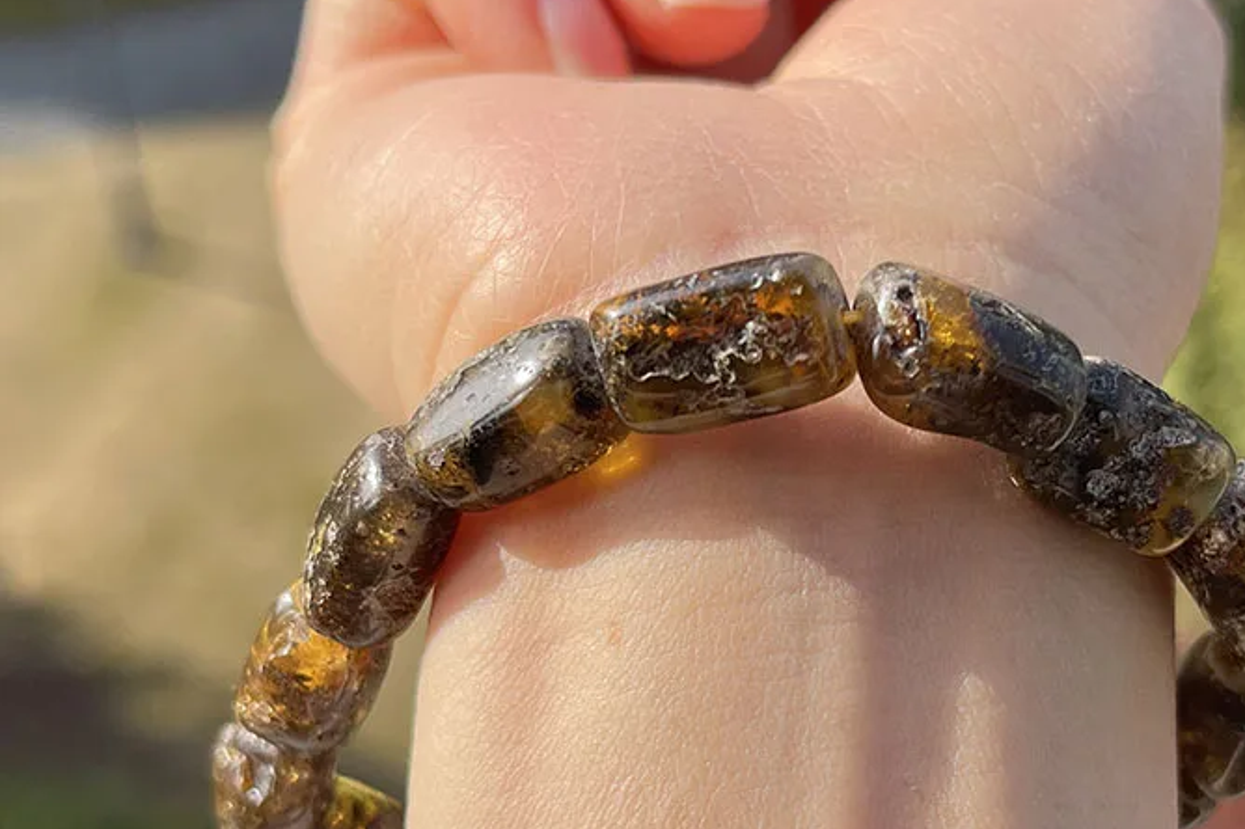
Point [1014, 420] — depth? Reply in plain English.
About 15.2 centimeters.
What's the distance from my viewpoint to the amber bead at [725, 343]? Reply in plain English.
14.8 centimeters from the camera.
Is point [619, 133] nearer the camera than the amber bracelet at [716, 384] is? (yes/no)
No.
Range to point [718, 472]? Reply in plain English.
About 15.6 centimeters from the camera.
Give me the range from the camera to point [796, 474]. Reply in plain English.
I'd say 15.7 centimeters.
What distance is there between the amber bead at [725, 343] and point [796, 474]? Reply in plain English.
About 1.3 centimeters apart.
